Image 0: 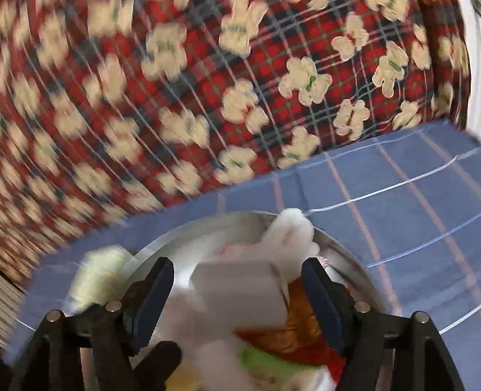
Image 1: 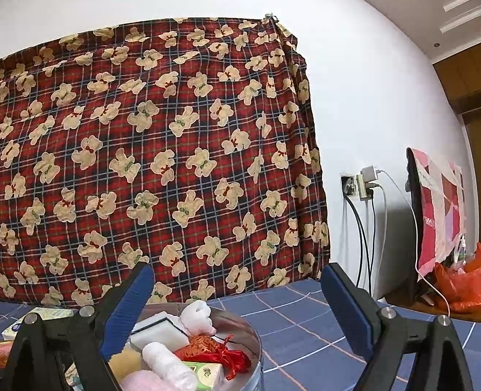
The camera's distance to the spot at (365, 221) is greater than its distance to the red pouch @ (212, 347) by 19 inches.
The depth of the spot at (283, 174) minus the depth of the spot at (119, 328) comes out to 22 inches.
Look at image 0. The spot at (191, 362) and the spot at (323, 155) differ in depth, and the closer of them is the spot at (191, 362).
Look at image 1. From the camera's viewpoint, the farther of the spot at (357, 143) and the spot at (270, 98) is the spot at (357, 143).
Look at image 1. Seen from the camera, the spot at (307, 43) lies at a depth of 29 inches.
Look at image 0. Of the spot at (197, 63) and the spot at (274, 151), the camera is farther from the spot at (274, 151).
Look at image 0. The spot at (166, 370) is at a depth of 3 inches.
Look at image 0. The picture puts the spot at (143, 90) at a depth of 10 inches.
